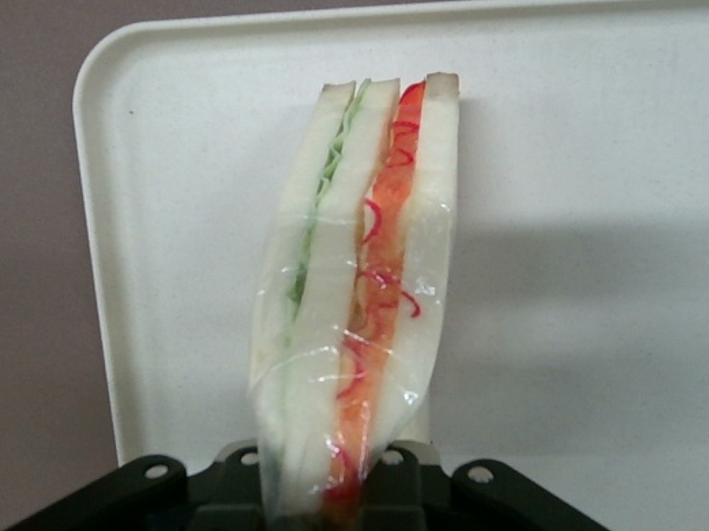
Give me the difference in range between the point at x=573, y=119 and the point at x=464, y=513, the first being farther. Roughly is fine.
about 9cm

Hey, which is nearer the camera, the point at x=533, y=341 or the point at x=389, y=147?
the point at x=389, y=147

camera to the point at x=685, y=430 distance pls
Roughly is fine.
about 21cm

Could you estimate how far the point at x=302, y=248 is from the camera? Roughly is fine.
about 13cm

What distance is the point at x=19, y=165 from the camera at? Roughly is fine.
about 24cm

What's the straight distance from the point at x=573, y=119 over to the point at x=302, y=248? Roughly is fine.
about 13cm

